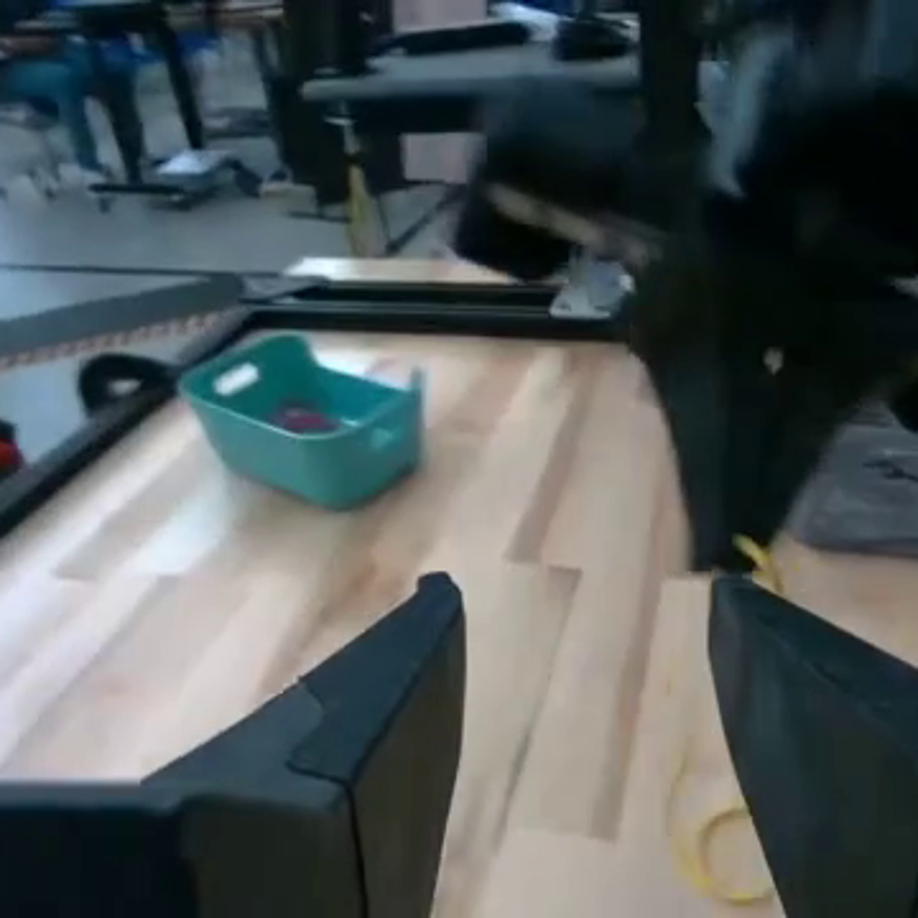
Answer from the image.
**Question:** Is the grey basket at (x=911, y=498) situated farther than 800 millimetres from the tips of the gripper's fingers, straight-line?
(a) Yes (b) No
**Answer:** (b)

**Question:** The teal basket at (x=335, y=467) is where the grey basket at (x=911, y=498) has to end up. Which way does it move, left or right?
(a) right (b) left
**Answer:** (b)

